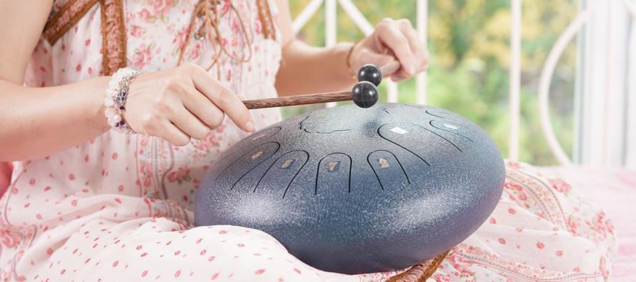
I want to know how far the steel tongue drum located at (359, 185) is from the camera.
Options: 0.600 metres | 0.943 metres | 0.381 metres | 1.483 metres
0.943 metres
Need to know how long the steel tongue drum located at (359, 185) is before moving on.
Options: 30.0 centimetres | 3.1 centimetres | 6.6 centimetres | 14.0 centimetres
30.0 centimetres
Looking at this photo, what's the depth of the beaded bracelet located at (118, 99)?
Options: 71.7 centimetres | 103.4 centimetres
103.4 centimetres
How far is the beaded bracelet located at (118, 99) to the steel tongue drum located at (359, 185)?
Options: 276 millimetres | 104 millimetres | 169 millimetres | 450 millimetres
276 millimetres
